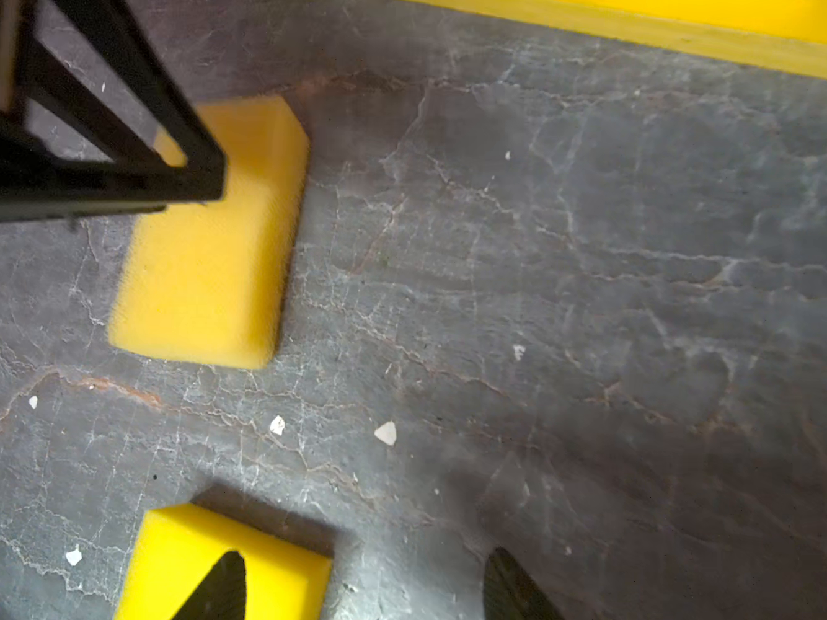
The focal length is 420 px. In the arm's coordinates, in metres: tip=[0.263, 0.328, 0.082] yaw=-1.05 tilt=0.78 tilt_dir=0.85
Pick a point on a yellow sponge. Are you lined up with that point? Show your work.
Yellow sponge: at (198, 306)
Spot straight below the gripper: (408, 530)
Offset right in the image ≈ -0.079 m
Offset up in the image ≈ 0.082 m
Image right, in the arm's axes = (cos(yaw), sin(yaw)) = (cos(-1.05), sin(-1.05)) = (0.498, -0.867)
Image up, in the arm's axes = (-sin(yaw), cos(yaw)) = (0.867, 0.498)
Move = offset right × image right + offset up × image up = -0.079 × (0.498, -0.867) + 0.082 × (0.867, 0.498) = (0.032, 0.109) m
Goal = tip + move = (0.263, 0.328) + (0.032, 0.109) = (0.295, 0.437) m
Length of the move = √(0.032² + 0.109²) = 0.114 m
Lined up (within 0.02 m)? 0.114 ≥ 0.02, so no
